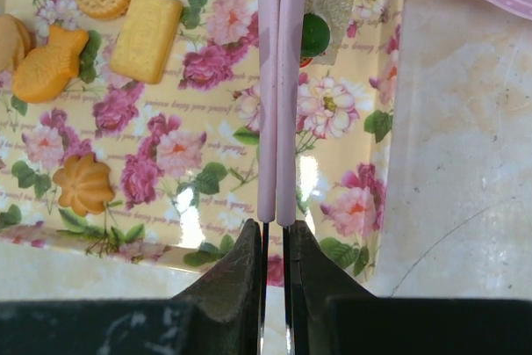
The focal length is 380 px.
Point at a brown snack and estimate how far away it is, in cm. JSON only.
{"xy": [82, 177], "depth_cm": 24.8}
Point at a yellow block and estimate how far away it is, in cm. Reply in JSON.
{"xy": [154, 12], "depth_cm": 24.1}
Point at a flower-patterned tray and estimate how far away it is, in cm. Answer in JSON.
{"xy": [172, 131], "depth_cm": 24.6}
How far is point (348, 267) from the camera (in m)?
0.222
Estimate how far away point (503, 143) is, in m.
0.208
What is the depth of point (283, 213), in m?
0.118
